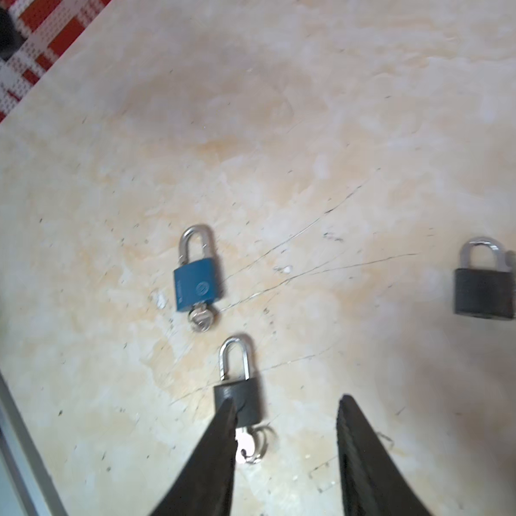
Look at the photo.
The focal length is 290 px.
Operator: If you subtract the horizontal image position of the black padlock at 239,389 from that of the keyed dark padlock at 482,298, measured from the left edge, is the result positive?
A. yes B. no
Robot: A. yes
Operator: If crop_x is updated from the keyed blue padlock at 196,274's center x to the keyed dark padlock at 482,298's center x, does the crop move toward the right or left?
A. left B. right
Robot: B. right
